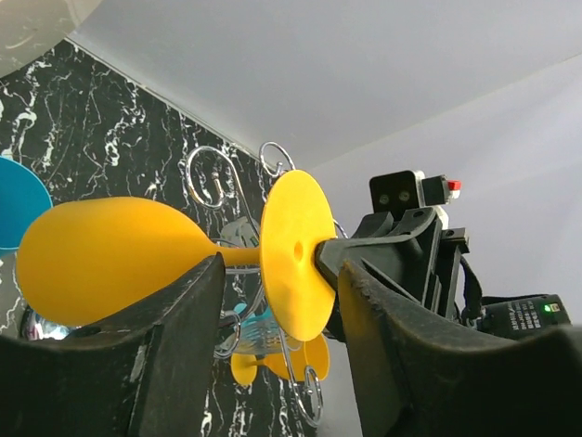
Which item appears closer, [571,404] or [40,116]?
[571,404]

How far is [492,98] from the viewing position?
0.87 metres

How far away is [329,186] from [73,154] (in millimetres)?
681

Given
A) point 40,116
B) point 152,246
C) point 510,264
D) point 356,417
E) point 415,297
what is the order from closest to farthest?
point 356,417 → point 152,246 → point 415,297 → point 40,116 → point 510,264

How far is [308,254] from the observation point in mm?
166

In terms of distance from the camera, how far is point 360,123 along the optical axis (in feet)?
3.11

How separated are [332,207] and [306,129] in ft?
0.75

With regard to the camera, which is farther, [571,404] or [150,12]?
[150,12]

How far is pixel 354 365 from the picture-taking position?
0.10 m

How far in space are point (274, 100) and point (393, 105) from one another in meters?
0.29

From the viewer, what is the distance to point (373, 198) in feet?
1.00

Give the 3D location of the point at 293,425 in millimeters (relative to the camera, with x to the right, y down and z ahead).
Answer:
(6, 438, 762)

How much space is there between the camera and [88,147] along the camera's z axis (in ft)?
1.85

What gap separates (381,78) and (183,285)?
0.81 m

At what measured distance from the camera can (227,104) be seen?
0.82 m

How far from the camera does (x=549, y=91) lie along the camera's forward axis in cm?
79.9

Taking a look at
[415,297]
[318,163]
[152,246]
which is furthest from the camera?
[318,163]

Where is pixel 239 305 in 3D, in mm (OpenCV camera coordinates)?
(-106, 178, 739)

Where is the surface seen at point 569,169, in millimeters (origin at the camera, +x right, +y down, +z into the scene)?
(553, -98, 725)

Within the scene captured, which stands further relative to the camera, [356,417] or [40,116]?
[40,116]

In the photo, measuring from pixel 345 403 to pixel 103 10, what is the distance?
3.040ft

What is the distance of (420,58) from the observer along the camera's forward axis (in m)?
0.78

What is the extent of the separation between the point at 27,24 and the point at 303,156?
757 millimetres
